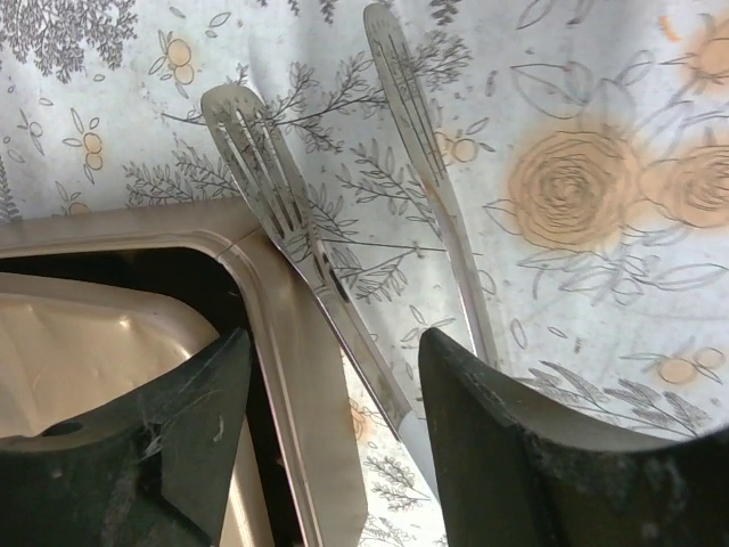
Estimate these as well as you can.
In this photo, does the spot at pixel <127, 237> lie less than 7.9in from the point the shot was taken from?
yes
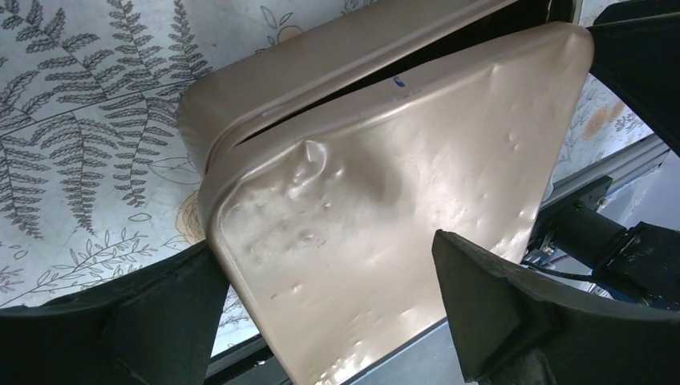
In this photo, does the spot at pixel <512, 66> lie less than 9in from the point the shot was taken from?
yes
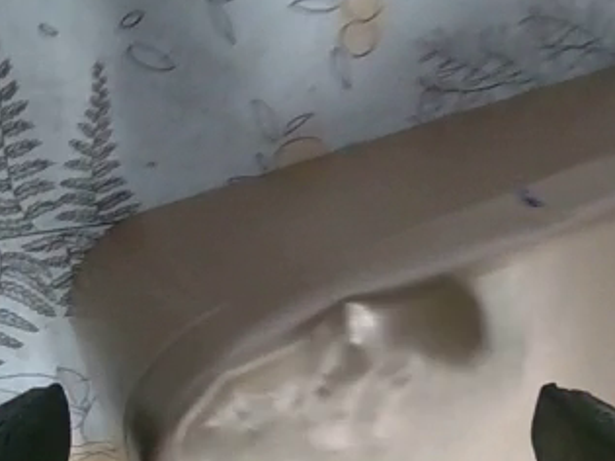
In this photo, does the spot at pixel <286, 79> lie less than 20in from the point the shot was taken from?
yes
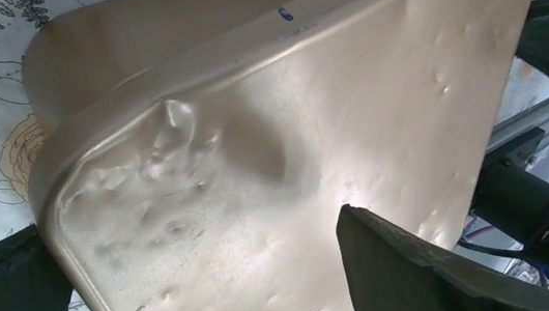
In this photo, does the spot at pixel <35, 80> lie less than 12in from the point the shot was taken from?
yes
